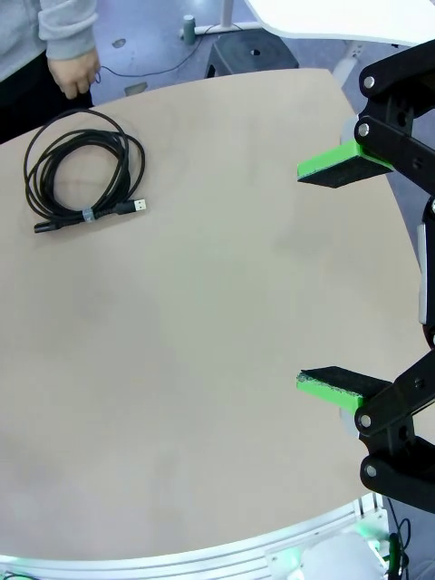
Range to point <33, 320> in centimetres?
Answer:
~34.3 cm
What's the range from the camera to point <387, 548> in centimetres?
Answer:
~43.1 cm
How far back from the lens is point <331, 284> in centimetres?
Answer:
~36.9 cm
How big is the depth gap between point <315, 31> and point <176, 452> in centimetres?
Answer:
~10.3 cm
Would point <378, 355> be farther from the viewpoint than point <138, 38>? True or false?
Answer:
false
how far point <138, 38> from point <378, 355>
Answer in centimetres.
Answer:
~182.9 cm
